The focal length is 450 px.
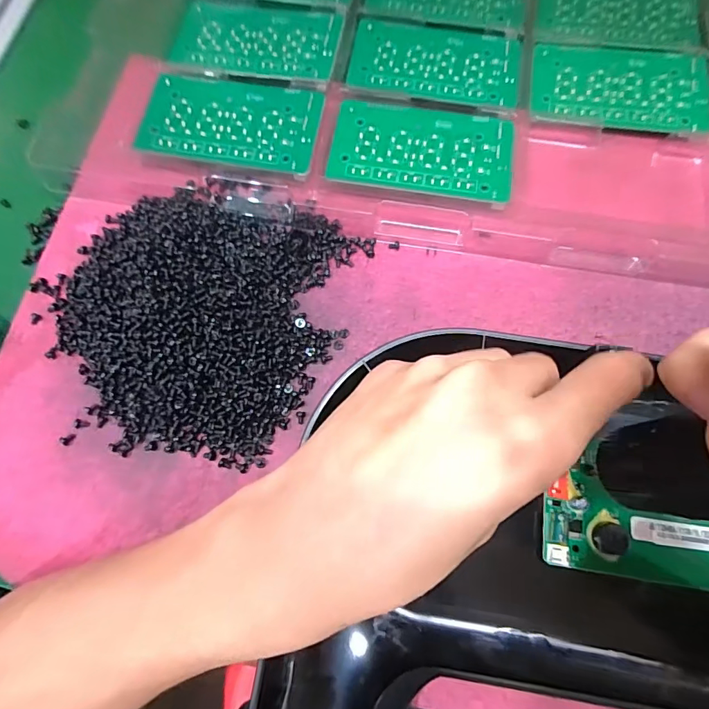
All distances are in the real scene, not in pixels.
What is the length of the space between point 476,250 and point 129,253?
19.3 cm

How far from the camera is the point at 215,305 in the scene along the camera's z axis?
235 millimetres

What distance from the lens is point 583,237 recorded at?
26.1 centimetres

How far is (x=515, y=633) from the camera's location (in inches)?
7.98

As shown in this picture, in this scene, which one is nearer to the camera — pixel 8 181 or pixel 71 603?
pixel 71 603

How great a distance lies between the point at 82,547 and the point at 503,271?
0.857 feet

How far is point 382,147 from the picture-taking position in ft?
0.88

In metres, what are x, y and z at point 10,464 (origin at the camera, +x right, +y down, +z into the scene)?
(-0.175, 0.056, 0.228)

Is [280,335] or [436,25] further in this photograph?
[436,25]

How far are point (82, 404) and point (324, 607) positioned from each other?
175mm

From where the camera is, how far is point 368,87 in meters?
0.28

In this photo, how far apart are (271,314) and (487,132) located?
6.71 inches

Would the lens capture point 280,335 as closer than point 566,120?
Yes

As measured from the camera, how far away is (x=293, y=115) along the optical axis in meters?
0.27

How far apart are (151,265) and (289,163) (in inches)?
3.87

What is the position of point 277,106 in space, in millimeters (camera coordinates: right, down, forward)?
(-47, -151, 272)

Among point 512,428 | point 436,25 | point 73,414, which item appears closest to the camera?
point 512,428

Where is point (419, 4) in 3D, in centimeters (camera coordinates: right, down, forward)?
(4.4, -23.6, 30.1)

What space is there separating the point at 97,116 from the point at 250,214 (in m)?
0.13

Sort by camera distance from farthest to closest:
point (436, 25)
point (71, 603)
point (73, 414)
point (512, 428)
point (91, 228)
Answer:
1. point (436, 25)
2. point (91, 228)
3. point (73, 414)
4. point (71, 603)
5. point (512, 428)

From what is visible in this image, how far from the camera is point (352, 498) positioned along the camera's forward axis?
0.435 feet

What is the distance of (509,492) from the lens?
125mm

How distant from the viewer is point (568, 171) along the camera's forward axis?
271mm
